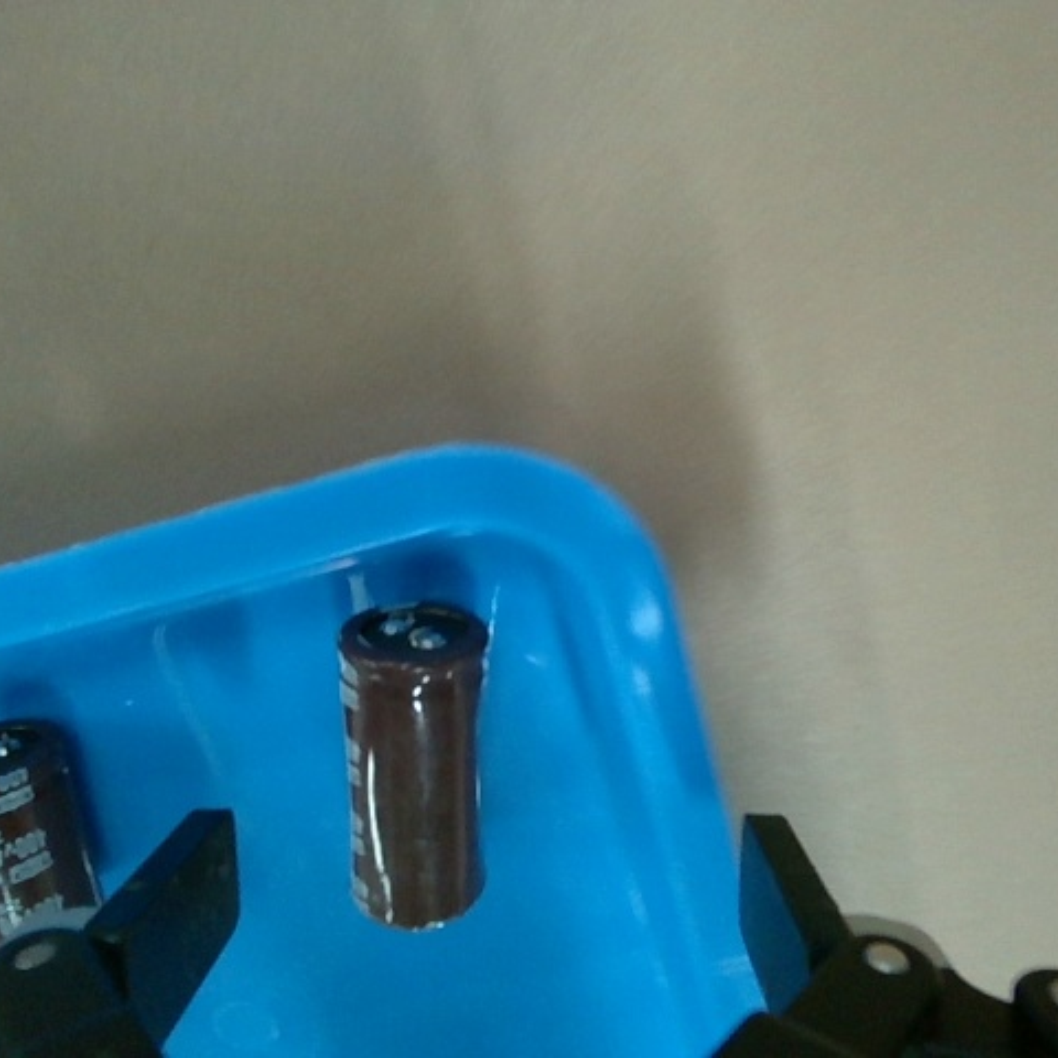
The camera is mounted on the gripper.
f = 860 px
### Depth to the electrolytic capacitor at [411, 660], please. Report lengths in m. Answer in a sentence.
In camera coordinates, the electrolytic capacitor at [411, 660] has a depth of 0.15 m.

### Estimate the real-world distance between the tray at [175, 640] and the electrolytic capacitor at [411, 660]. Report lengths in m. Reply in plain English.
Straight-line distance, the tray at [175, 640] to the electrolytic capacitor at [411, 660]: 0.07 m.

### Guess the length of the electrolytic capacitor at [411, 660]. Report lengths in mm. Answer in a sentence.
Tip to tip, the electrolytic capacitor at [411, 660] measures about 64 mm.

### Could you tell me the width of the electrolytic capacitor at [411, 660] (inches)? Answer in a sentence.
The physical width of the electrolytic capacitor at [411, 660] comes out to 1 in.

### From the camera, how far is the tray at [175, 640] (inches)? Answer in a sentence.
The estimated depth of the tray at [175, 640] from the camera is 7 in.

